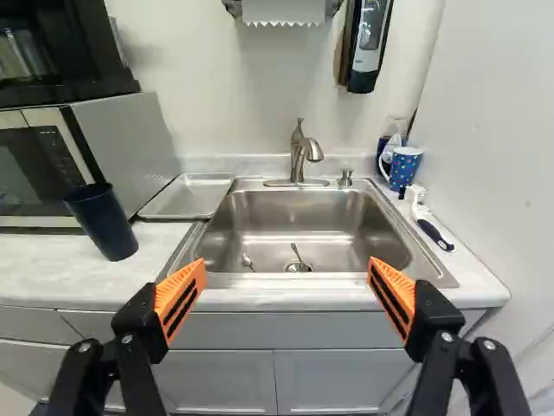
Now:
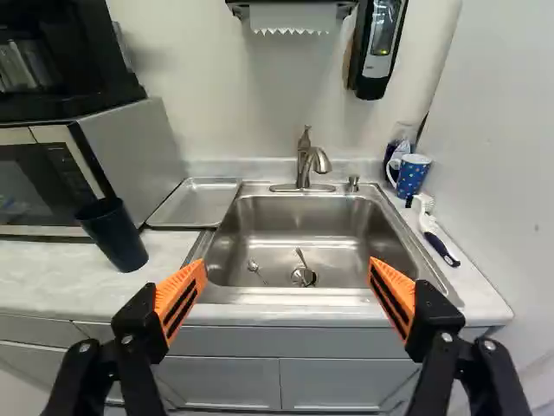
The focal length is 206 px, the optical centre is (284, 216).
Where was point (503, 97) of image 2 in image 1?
[487, 82]
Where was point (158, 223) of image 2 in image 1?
[150, 214]
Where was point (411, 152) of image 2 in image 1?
[402, 145]
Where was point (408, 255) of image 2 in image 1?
[403, 244]
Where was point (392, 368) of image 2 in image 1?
[390, 360]
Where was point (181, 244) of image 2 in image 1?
[172, 235]
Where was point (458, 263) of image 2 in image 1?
[452, 247]
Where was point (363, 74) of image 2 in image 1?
[354, 68]
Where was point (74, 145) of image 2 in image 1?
[65, 128]
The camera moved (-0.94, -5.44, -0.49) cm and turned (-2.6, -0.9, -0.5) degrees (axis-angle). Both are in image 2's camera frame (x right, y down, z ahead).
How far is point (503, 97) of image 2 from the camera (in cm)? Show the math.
In image 1: (487, 82)
Lens distortion: too large to triangulate
Estimated depth ≈ 40.8 cm
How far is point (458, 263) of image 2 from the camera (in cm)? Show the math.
In image 1: (452, 247)
Lens distortion: small
With the camera's turn undone = (452, 247) rotated by (2.6, 0.9, 0.5) degrees = (456, 239)
Disparity in y = 239 - 263 = -24 px
Pixels from centre = 239 - 216 = 23 px
Depth = (focal length · move down - pixels from centre · move ahead) / disparity = (206 · (-5.44) - 23 · (-0.49)) / (-24) = (-1120.64 - (-11.27)) / (-24) = -1109.37 / (-24) = 46.2 cm
